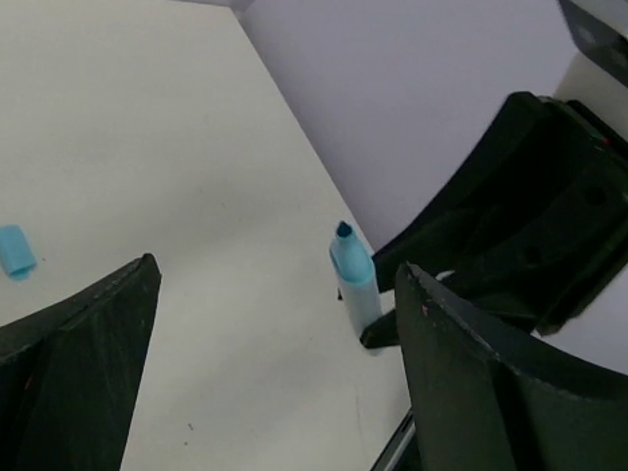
Prompt: Tell me the distance from the viewpoint to point <592, 243>. (Unit: mm) A rough figure will do.
Response: approximately 199 mm

Prompt: Taking point <118, 338> as the closer one, how much farther is point <176, 78> in mm? A rough figure will do.
Response: approximately 581 mm

Prompt: Which of these is closer to the viewer: point <399, 28> or point <136, 94>?
Response: point <136, 94>

Prompt: Estimate how far point <176, 78> lies from point <118, 338> in the physical scene. (Unit: mm) A rough figure will do.
Response: approximately 644 mm

Prompt: Now find how far point <592, 243> is from point <19, 377>. (Unit: mm) A rough figure will do.
Response: approximately 193 mm

